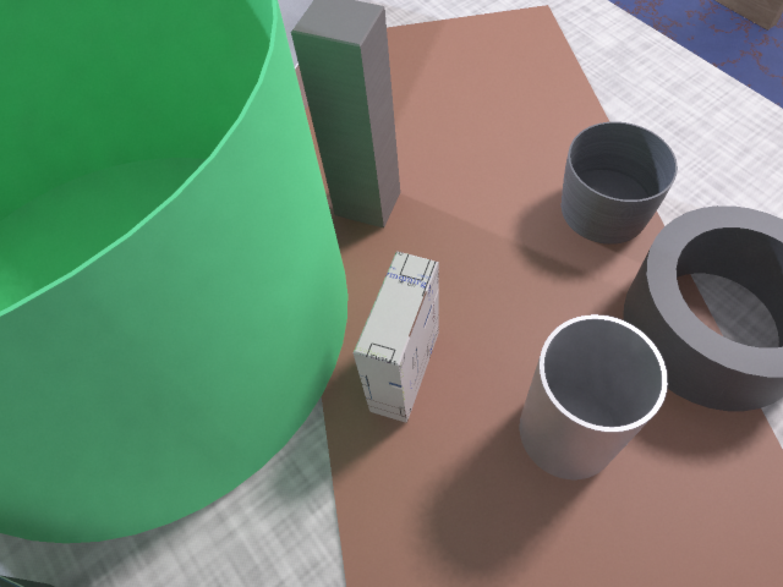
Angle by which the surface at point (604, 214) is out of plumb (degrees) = 4
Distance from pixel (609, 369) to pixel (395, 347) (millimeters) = 113
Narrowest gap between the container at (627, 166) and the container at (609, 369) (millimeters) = 99
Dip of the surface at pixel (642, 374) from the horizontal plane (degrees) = 90
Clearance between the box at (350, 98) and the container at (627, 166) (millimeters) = 107
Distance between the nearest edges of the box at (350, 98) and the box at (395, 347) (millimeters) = 73
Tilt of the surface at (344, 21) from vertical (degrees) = 90
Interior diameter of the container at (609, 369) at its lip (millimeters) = 51
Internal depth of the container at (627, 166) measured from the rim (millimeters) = 40
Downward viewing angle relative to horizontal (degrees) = 59
